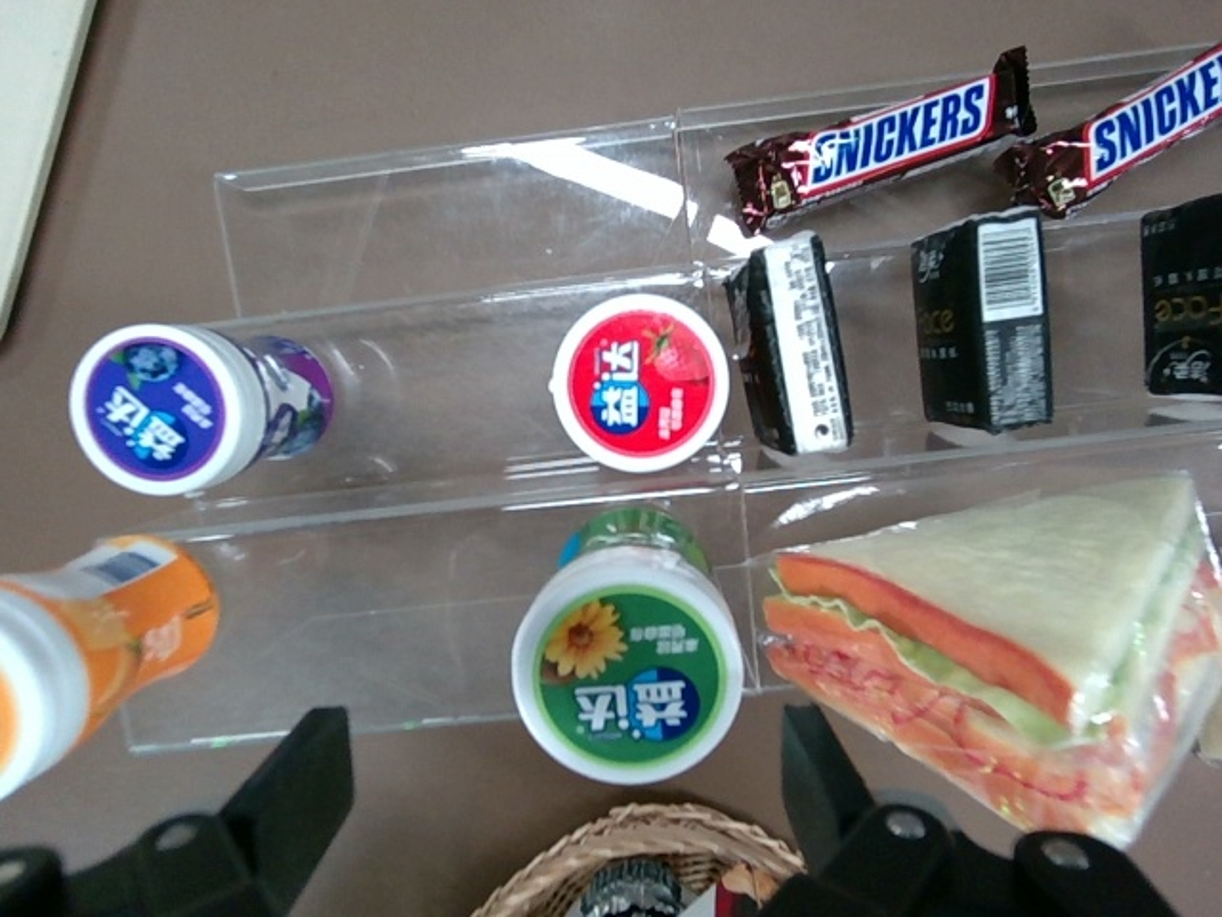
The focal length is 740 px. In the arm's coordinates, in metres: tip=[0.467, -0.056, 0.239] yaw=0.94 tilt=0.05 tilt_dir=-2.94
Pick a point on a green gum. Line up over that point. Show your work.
Green gum: pixel (627, 663)
Going straight down, the gripper lands at: (581, 677)
Gap right in the picture ~ 0.011 m
Gap up in the picture ~ 0.003 m
Picture right, in the arm's axes = (cos(yaw), sin(yaw)) = (cos(0.94), sin(0.94)) = (0.590, 0.808)
Picture up, in the arm's axes = (-sin(yaw), cos(yaw)) = (-0.808, 0.590)
Move = gap right * picture right + gap up * picture up = 0.011 * (0.590, 0.808) + 0.003 * (-0.808, 0.590) = (0.004, 0.011) m
Target = tip + move = (0.467, -0.056) + (0.004, 0.011) = (0.471, -0.045) m
Length of the move = sqrt(0.004**2 + 0.011**2) = 0.012 m
Lined up before the move (within 0.02 m)? 0.012 < 0.02, so yes
